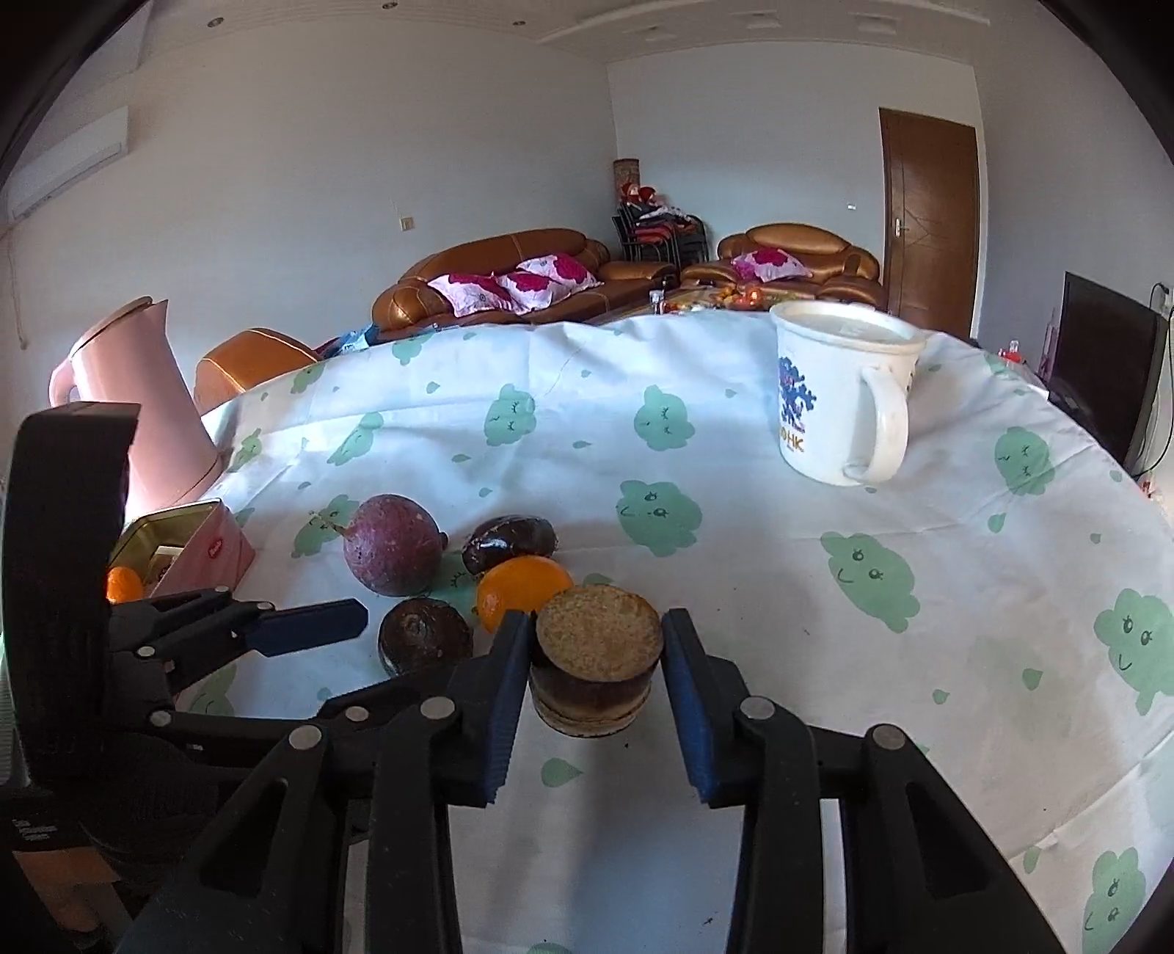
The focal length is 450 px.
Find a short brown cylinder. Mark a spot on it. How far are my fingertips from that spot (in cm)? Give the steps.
Where the fingertips would meet: pixel (596, 629), depth ≈ 12.9 cm
Short brown cylinder: pixel (596, 650), depth ≈ 11.1 cm
Forward = object depth − fingertip depth = 11.1 − 12.9 = -1.8 cm
Right of the fingertips ≈ 0.0 cm
Down from the fingertips ≈ 0.0 cm
Distance = √(forward² + right² + down²) = √((-1.8)² + 0.0² + 0.0²) = 1.8 cm
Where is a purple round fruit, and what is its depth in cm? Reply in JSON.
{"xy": [393, 544], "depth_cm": 18.7}
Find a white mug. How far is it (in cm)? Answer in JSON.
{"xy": [845, 359], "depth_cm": 19.8}
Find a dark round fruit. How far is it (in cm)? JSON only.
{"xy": [422, 634], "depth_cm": 16.3}
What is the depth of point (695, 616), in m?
0.184
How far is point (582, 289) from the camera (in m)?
2.769
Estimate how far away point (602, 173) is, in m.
3.491
